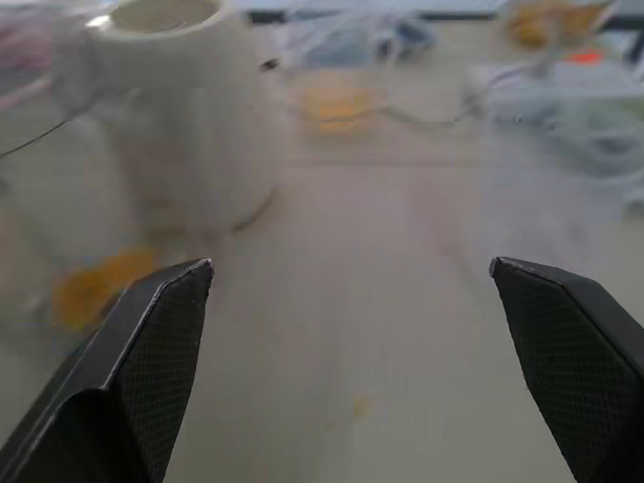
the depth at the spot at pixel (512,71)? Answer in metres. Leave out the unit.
0.462
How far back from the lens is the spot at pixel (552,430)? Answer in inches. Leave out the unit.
3.0
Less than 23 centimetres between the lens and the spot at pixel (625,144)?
No.
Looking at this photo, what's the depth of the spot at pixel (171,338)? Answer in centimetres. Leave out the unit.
7.3
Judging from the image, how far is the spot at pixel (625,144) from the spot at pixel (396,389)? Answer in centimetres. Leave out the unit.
29.3
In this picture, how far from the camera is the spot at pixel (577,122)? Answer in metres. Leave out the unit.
0.391
